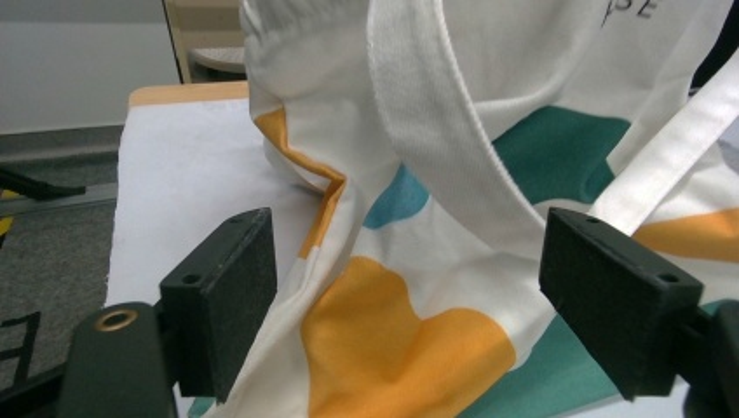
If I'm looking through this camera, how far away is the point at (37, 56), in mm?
~1117 mm.
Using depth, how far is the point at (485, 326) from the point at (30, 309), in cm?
~109.3 cm.
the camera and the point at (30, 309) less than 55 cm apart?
No.
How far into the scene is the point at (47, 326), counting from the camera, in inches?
~33.1 in.
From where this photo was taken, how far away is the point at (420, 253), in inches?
~8.3 in.
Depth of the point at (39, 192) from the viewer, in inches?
~44.0 in.
